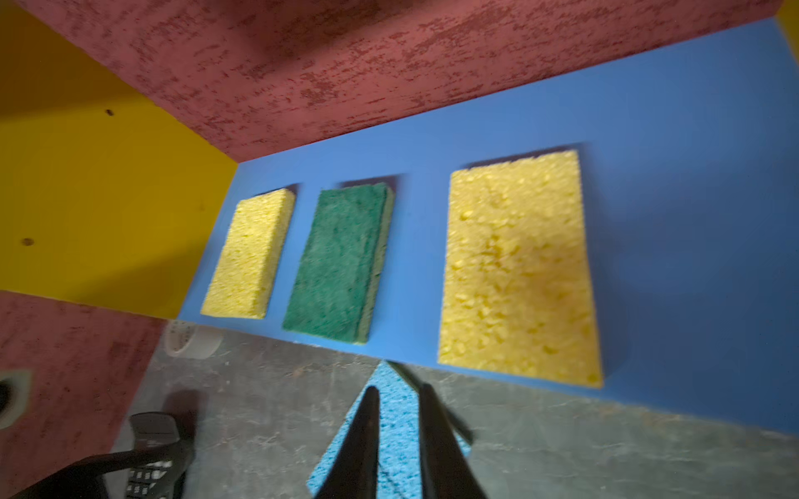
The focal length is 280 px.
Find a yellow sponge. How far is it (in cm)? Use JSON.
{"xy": [517, 316], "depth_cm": 14.7}
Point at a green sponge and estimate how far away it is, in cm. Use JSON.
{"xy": [331, 304], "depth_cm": 20.1}
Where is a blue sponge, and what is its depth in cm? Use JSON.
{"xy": [398, 458], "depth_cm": 28.2}
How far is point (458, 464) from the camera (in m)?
0.06
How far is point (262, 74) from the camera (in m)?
0.43
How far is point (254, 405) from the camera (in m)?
0.40
